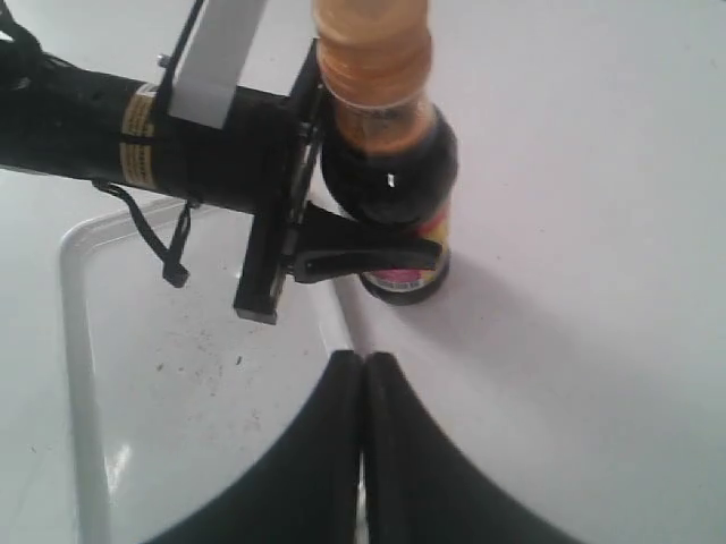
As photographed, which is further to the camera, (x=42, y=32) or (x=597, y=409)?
(x=42, y=32)

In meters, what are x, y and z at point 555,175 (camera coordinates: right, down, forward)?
(0.144, -0.052, 0.417)

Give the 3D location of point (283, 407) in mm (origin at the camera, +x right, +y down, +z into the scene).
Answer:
(-51, 107, 367)

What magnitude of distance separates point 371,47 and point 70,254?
360mm

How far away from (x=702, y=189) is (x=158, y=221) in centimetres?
40.4

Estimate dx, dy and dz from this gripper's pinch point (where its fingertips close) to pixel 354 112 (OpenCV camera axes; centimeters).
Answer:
(-0.2, -7.9, 7.9)

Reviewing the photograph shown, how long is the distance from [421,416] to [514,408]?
0.931 feet

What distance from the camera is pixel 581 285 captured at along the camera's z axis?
379 mm

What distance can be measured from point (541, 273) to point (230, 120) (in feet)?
0.789

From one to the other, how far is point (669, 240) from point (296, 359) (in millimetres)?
268

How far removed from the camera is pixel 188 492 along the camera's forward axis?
35.2 centimetres

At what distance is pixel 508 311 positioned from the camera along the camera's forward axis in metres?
0.377

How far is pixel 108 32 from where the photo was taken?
53.8 centimetres

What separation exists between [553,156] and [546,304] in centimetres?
11.8

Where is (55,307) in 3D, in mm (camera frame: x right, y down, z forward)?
(-228, 47, 420)

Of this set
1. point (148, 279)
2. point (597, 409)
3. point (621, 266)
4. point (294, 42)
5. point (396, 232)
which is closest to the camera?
point (396, 232)

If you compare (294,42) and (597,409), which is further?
(294,42)

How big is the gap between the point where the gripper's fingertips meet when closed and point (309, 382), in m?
0.261

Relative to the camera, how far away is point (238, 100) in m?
0.250

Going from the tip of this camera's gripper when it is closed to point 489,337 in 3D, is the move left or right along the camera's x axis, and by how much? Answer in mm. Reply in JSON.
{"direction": "right", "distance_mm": 85}

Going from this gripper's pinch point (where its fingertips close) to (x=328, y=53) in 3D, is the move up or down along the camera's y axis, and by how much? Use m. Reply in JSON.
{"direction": "up", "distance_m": 0.092}

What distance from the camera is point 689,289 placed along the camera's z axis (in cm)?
37.1

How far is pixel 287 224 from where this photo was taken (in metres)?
0.249

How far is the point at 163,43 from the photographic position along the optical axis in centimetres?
52.4

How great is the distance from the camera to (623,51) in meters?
0.459

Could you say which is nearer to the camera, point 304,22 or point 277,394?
point 277,394

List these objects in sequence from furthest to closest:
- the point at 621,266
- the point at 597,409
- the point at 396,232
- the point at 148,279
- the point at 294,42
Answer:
1. the point at 294,42
2. the point at 148,279
3. the point at 621,266
4. the point at 597,409
5. the point at 396,232
